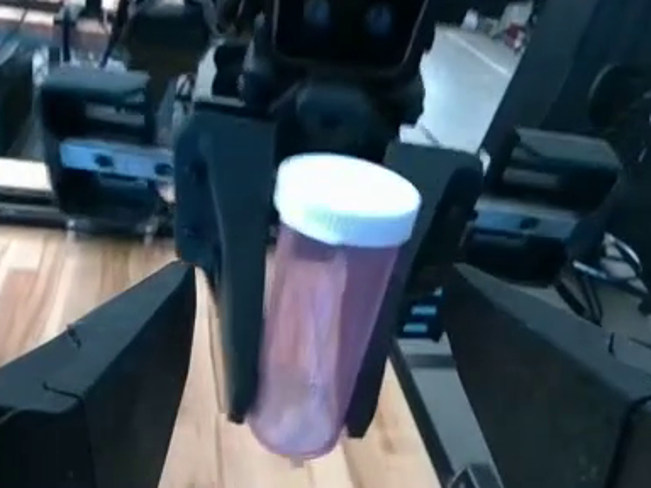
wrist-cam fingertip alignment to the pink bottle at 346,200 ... Right by 2 millimetres / up by 21 millimetres.
